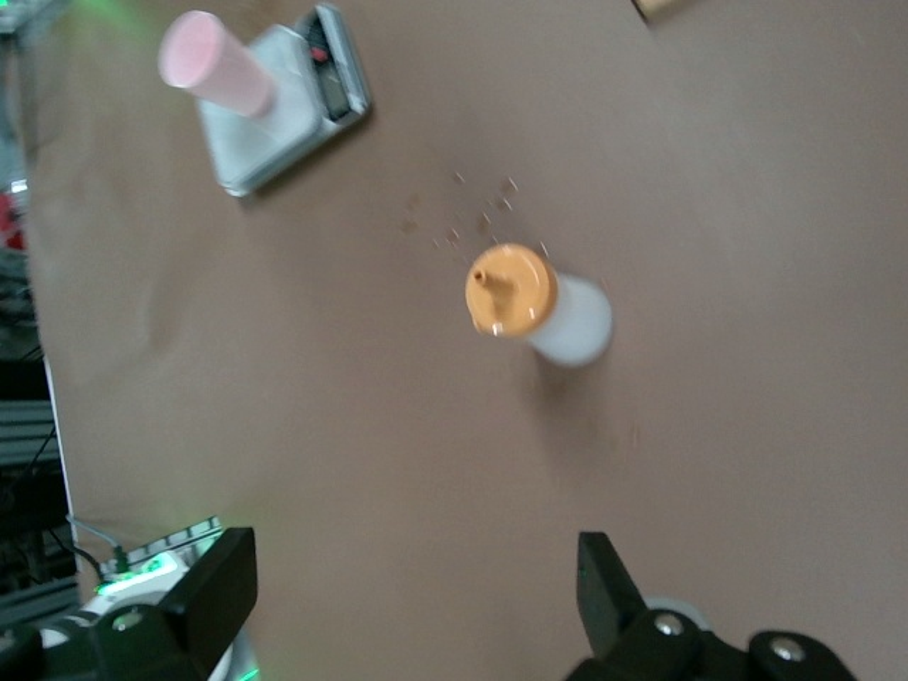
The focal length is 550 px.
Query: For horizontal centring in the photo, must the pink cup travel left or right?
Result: right
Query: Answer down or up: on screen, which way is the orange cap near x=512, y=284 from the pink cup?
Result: down
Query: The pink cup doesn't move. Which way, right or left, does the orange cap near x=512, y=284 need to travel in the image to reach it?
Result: left
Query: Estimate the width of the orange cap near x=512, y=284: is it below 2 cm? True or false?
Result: False
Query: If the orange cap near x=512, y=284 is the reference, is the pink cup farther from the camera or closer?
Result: farther
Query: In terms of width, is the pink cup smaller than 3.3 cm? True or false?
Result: False
